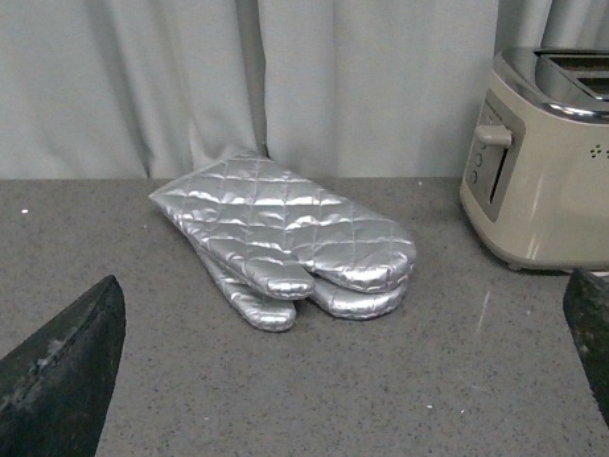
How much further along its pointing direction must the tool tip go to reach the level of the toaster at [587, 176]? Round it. around 0.32 m
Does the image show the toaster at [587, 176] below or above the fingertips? above
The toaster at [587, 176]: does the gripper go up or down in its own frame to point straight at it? down
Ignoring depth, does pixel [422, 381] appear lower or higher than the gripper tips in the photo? lower
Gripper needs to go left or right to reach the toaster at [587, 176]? right
